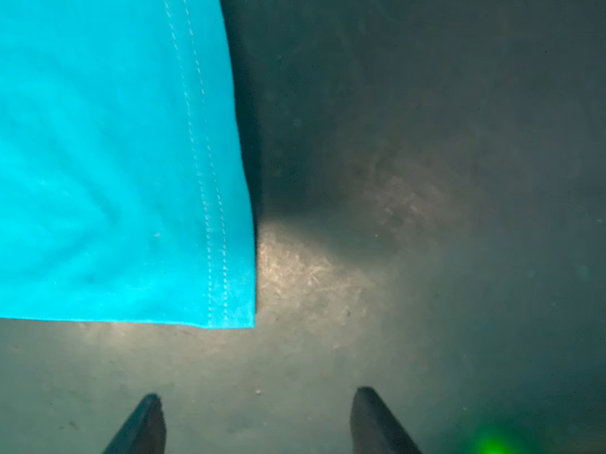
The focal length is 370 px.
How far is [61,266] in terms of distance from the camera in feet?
0.458

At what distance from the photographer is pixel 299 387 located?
0.165 m

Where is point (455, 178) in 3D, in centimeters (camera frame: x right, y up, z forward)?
(5.1, 1.6, 13.8)

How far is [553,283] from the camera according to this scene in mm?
153

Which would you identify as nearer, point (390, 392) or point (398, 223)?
point (398, 223)

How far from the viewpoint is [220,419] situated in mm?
170

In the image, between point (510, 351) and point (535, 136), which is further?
point (510, 351)

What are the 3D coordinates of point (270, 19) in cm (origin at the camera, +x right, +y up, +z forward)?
(-1.1, 6.3, 11.7)

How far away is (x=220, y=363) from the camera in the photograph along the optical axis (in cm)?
16.0

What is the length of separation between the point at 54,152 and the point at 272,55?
0.086 metres

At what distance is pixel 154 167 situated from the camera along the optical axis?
129 millimetres

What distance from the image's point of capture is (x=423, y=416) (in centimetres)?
17.1

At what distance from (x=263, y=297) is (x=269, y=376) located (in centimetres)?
3.6

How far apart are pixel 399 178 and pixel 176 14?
0.092 m

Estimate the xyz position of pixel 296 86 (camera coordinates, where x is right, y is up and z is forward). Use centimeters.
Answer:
(-0.3, 4.5, 12.5)

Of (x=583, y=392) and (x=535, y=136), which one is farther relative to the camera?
(x=583, y=392)

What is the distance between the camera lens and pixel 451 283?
0.151 metres

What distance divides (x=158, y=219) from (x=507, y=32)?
0.130 meters

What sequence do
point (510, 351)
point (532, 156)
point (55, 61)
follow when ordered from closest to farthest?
point (55, 61)
point (532, 156)
point (510, 351)

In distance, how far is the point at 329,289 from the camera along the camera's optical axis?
0.492ft

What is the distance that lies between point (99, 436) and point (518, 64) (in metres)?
0.222

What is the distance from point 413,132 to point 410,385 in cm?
9.7

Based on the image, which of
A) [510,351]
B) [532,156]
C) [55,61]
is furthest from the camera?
[510,351]
